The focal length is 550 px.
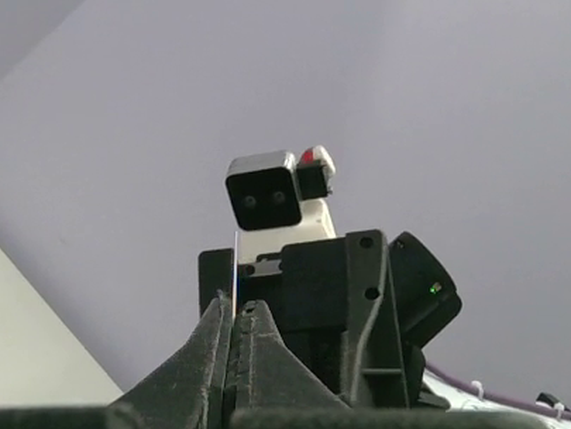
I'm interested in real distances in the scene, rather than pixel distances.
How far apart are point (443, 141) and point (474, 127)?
0.05m

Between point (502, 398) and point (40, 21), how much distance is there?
79.7 centimetres

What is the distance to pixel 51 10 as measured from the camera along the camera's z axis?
0.83 metres

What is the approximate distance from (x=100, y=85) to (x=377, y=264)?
2.288ft

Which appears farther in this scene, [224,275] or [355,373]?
[224,275]

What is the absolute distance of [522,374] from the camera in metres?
0.77

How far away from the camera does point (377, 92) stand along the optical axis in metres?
0.81

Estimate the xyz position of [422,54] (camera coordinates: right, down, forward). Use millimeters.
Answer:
(196, -229, 811)

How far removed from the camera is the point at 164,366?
0.09m

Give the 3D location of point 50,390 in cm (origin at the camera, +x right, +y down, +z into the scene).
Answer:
(-28.5, 21.2, 64.6)

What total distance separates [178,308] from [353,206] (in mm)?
301

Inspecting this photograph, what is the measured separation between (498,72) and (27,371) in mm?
740

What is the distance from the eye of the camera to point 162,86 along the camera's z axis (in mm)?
848

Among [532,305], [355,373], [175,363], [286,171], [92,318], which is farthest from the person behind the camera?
[92,318]

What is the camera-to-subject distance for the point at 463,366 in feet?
2.55

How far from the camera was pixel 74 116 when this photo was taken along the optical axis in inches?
33.76

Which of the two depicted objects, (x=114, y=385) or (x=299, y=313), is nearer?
(x=299, y=313)

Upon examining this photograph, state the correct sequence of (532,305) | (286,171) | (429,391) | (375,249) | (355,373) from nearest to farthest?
(355,373) → (375,249) → (286,171) → (429,391) → (532,305)

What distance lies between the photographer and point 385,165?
804 mm

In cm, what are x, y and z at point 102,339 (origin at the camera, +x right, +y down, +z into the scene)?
(-28.1, 19.2, 82.8)

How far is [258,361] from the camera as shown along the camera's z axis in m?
0.10

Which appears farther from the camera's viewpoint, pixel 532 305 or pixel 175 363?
pixel 532 305

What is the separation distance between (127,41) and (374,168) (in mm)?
426
